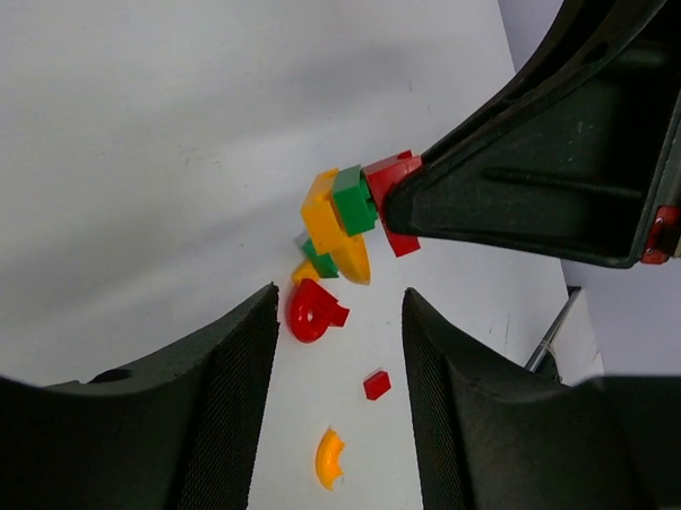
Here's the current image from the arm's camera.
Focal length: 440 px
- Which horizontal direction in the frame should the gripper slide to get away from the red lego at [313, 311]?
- right
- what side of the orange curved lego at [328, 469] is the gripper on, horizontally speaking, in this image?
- right
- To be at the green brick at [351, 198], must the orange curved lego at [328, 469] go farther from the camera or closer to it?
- closer
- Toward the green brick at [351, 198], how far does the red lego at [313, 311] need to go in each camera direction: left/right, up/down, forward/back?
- right 1.2 inches, up 2.7 inches, back 7.8 inches
